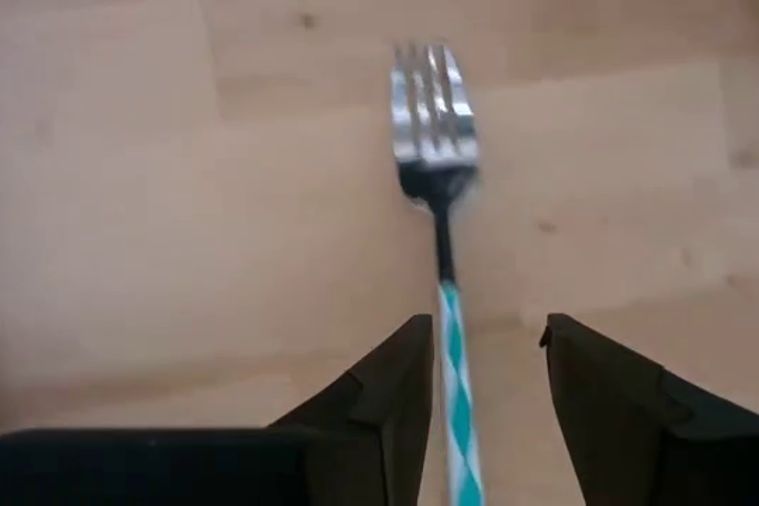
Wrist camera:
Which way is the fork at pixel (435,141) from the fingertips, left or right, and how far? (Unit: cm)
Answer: It's 1.3cm to the left.
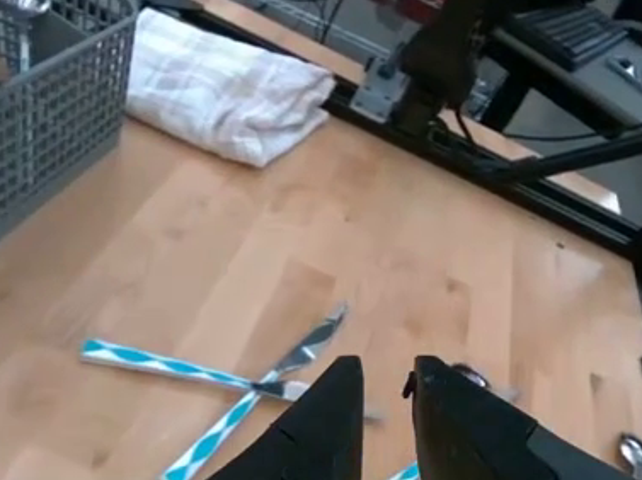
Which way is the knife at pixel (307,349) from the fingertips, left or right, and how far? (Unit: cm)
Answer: It's 3.8cm to the left.
